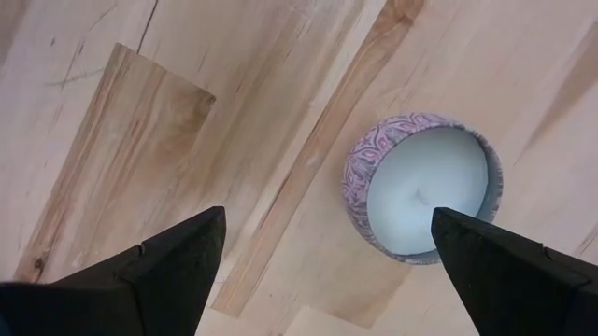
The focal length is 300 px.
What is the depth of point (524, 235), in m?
0.181
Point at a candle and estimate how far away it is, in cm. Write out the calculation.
Pixel: (431, 175)
Edges: (373, 232), (479, 145)
Span in the image = √((479 - 373)² + (232 - 145)²) = 137 px
True span ≈ 5.5 cm
Distance = focal length · true span / span in the image = 300 · 5.5 / 137 = 12.0 cm
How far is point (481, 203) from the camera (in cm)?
13.0
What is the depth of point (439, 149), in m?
0.119
